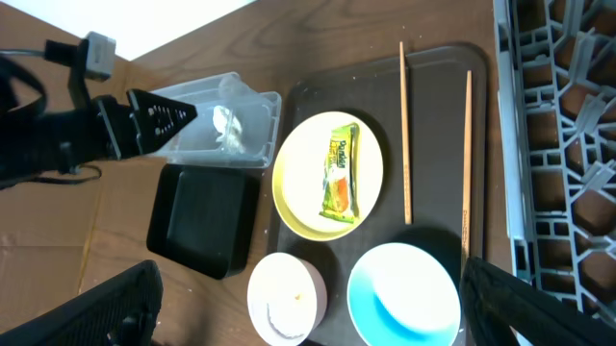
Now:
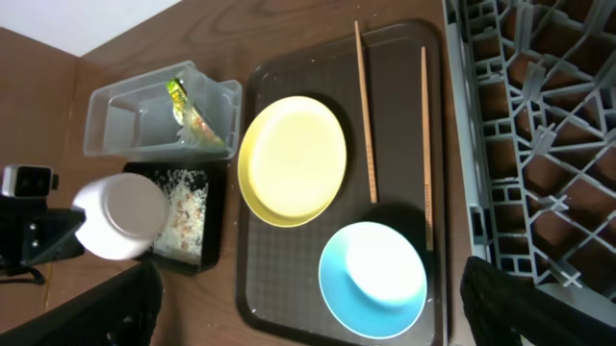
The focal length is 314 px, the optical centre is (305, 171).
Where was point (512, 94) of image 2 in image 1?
[564, 125]
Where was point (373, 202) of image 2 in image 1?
[408, 223]
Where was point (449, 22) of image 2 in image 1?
[502, 49]
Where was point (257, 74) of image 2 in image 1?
[297, 88]
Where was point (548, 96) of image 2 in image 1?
[604, 129]
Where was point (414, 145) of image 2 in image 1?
[454, 169]
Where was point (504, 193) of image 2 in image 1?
[550, 227]
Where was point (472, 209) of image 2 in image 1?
[516, 241]
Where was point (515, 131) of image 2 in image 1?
[565, 163]
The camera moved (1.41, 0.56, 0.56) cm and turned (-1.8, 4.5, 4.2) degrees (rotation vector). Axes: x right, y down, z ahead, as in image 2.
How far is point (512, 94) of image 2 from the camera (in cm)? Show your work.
Match in image 1: (564, 125)
Lens distortion: small
Without the rotation = (564, 125) rotated by (1.8, -4.5, -4.2) degrees = (522, 101)
Parallax in x = 522 - 512 = 10 px
Pixels from centre = 522 - 305 = 217 px
Depth = (focal length * move right - pixels from centre * move ahead) / parallax = (314 * 1.41 - 217 * 0.56) / 10 = (442.74 - 121.52) / 10 = 321.22 / 10 = 32.1 cm
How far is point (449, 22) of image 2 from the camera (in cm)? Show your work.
Match in image 1: (502, 49)
Lens distortion: small
Without the rotation = (502, 49) rotated by (1.8, -4.5, -4.2) degrees = (462, 30)
Parallax in x = 462 - 449 = 13 px
Pixels from centre = 462 - 305 = 157 px
Depth = (focal length * move right - pixels from centre * move ahead) / parallax = (314 * 1.41 - 157 * 0.56) / 13 = (442.74 - 87.92) / 13 = 354.82 / 13 = 27.3 cm
